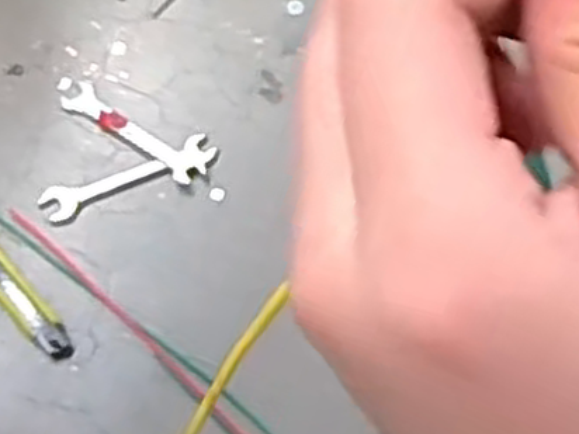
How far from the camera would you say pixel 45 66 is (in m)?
0.90

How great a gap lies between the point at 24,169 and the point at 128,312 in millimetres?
156

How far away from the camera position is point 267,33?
91.9 centimetres

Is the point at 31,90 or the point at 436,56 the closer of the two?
the point at 436,56

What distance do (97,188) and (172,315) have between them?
5.01 inches

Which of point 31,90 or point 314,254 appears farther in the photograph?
point 31,90

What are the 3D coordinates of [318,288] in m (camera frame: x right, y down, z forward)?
(0.005, 0.012, 0.172)

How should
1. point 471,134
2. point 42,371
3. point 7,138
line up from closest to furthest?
1. point 471,134
2. point 42,371
3. point 7,138

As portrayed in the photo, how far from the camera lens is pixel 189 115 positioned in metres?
0.88

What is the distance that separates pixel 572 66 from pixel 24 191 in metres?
0.72

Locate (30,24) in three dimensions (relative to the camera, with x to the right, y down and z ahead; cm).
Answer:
(-22.7, -16.8, 91.6)

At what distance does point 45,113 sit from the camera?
0.88 meters

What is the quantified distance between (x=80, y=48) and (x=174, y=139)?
12.4 cm

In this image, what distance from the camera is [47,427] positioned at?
76.8cm

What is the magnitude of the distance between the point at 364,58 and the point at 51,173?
72.9 cm

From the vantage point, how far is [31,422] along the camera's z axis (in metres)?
0.77

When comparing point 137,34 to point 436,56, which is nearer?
point 436,56

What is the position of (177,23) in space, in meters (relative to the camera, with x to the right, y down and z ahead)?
(-0.098, -0.170, 0.924)

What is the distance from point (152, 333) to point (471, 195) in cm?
66.8

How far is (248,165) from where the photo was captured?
34.04 inches

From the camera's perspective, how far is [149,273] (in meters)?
0.82

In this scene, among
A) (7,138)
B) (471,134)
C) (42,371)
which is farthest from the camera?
(7,138)

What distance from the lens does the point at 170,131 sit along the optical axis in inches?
34.44
